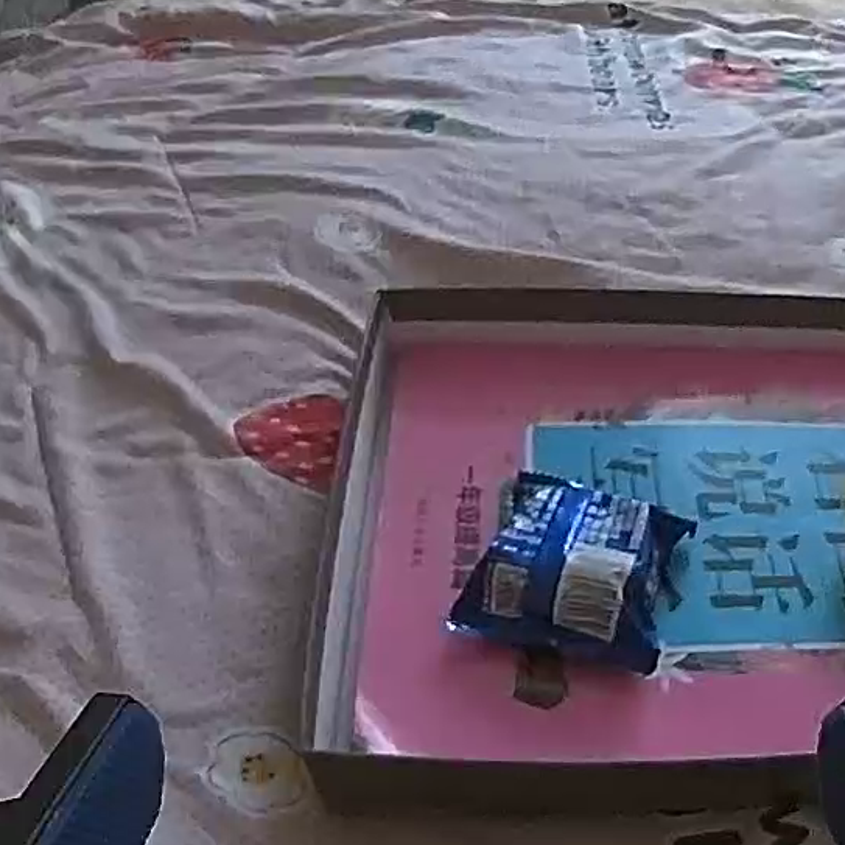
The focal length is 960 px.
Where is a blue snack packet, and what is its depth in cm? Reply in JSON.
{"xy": [570, 576], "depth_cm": 31.3}
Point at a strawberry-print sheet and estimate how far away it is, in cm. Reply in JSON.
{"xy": [8, 456], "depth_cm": 38.2}
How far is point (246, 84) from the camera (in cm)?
63.7
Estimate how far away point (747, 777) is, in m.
0.267
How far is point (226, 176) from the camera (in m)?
0.538
